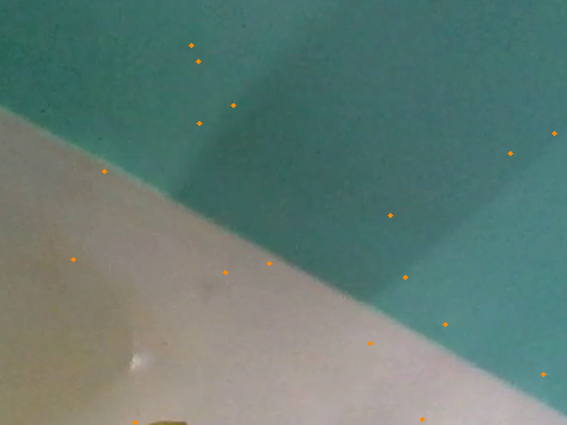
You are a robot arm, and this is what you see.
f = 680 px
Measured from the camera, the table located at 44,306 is 9cm away.
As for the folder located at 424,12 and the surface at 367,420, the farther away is the surface at 367,420.
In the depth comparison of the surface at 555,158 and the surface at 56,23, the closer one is the surface at 56,23.
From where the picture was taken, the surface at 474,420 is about 16cm away.
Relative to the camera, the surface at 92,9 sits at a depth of 8cm.
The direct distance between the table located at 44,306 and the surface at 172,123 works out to 3cm.
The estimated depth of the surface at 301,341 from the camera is 12cm.
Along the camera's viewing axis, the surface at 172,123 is 9cm out.
